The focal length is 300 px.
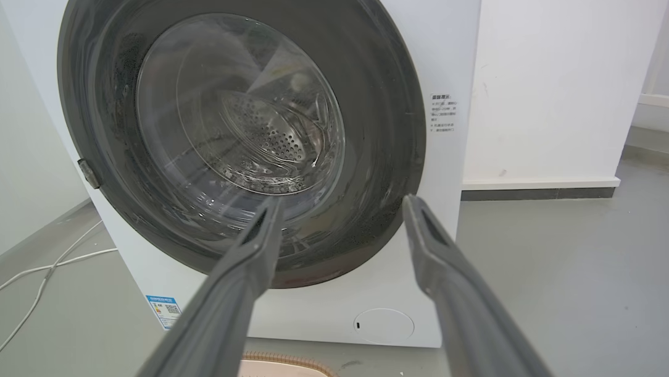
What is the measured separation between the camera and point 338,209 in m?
0.439

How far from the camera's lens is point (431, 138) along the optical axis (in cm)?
38.7

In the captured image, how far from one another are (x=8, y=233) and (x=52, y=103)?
0.993 meters

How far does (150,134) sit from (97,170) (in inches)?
3.91

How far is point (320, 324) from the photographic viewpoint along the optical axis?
2.042 feet

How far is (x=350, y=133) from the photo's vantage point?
0.383 meters

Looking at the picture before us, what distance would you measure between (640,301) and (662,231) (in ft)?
1.097

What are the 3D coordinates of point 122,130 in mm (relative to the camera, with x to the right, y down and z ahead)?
(-311, -85, 444)

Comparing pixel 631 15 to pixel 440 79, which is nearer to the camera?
pixel 440 79

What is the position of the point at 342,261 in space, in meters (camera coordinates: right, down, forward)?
(0.012, 0.110, 0.460)

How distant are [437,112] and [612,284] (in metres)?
0.703

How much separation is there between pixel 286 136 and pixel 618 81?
97.5 centimetres

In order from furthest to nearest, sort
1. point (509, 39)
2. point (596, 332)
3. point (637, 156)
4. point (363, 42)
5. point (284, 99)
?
point (637, 156), point (509, 39), point (596, 332), point (284, 99), point (363, 42)

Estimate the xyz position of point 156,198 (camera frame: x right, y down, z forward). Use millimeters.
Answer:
(-286, 16, 489)

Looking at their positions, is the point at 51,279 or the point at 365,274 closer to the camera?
the point at 365,274

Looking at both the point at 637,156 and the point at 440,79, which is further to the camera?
the point at 637,156

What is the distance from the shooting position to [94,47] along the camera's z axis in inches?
15.03

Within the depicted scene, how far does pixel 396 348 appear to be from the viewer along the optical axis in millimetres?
632

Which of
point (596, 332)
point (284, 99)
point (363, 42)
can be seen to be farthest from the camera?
point (596, 332)

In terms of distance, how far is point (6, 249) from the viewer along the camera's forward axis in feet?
3.421

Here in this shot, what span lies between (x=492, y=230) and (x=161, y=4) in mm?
964

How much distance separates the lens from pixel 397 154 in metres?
0.363

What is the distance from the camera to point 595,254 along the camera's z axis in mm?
779
